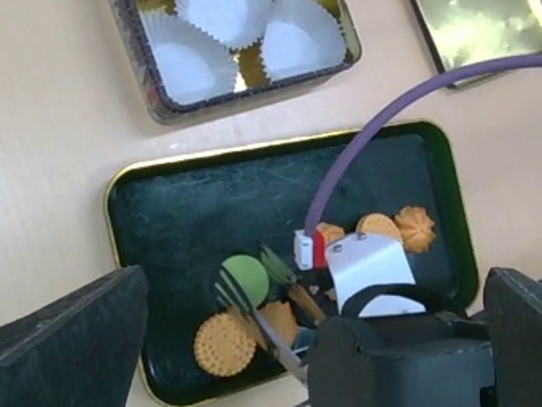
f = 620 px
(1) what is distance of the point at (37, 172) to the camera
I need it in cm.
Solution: It's roughly 45.8 cm from the lens.
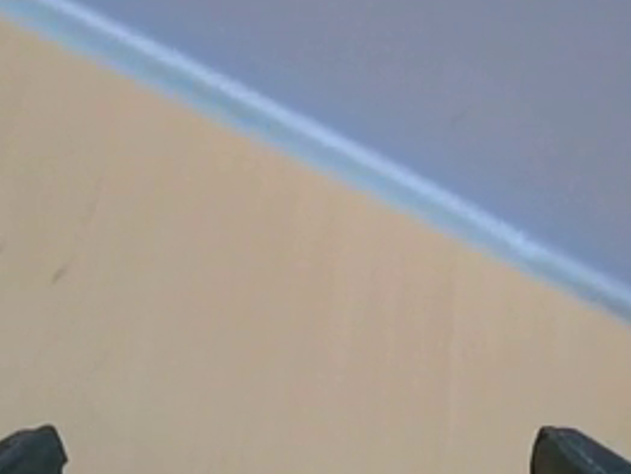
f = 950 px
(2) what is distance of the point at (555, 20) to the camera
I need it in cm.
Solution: It's roughly 58.1 cm from the lens.
